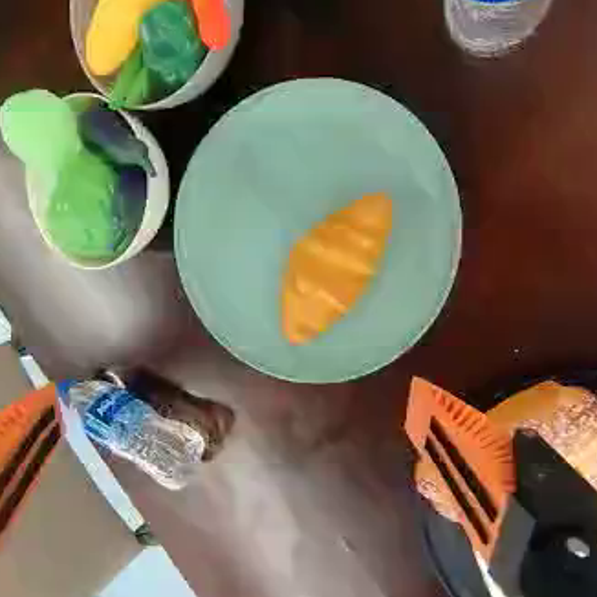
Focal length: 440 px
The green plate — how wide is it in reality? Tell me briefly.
25.2 centimeters or so.

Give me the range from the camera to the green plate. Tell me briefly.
Somewhere near 37.5 centimeters.

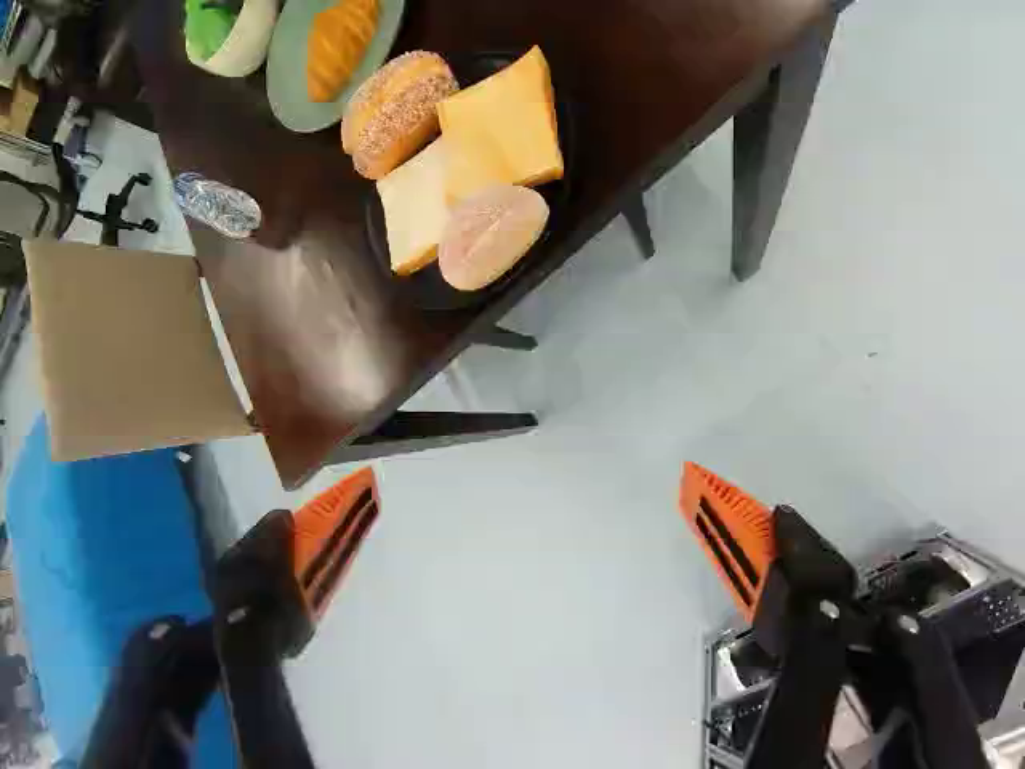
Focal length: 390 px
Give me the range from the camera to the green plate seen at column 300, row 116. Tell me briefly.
Somewhere near 50.2 centimeters.

